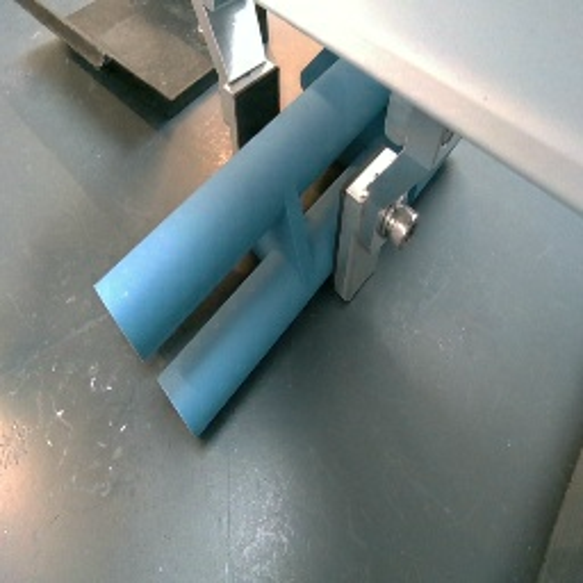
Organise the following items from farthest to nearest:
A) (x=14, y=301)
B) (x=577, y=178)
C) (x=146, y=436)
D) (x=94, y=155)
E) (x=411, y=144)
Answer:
(x=94, y=155) > (x=14, y=301) > (x=146, y=436) > (x=411, y=144) > (x=577, y=178)

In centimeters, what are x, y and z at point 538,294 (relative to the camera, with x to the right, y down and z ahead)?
(9.7, 0.1, 13.4)

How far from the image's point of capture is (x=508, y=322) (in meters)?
0.13

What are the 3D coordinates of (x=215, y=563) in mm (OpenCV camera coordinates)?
(-20, 58, 101)

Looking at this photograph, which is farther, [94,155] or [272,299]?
[94,155]

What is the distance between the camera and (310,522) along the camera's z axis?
0.341ft

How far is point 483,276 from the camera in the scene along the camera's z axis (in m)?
0.14

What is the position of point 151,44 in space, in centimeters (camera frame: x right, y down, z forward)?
(-8.2, -11.4, 21.7)

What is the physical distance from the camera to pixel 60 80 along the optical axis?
0.22 m

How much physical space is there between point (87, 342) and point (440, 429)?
128 millimetres

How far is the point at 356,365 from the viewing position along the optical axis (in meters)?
0.12

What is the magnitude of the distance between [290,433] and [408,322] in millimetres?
54

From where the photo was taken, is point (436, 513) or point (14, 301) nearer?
point (436, 513)

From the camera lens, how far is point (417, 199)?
159 mm

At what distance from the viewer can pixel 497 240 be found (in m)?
0.15

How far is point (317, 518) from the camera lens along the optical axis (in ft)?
0.34

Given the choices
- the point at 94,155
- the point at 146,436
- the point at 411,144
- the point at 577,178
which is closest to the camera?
the point at 577,178

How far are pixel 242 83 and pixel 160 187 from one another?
0.06m

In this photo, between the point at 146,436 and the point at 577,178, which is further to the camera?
the point at 146,436

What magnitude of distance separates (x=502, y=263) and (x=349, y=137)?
76 mm

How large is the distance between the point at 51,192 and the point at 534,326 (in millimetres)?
216

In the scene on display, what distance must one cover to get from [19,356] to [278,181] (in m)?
0.11

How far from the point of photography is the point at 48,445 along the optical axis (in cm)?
11.8
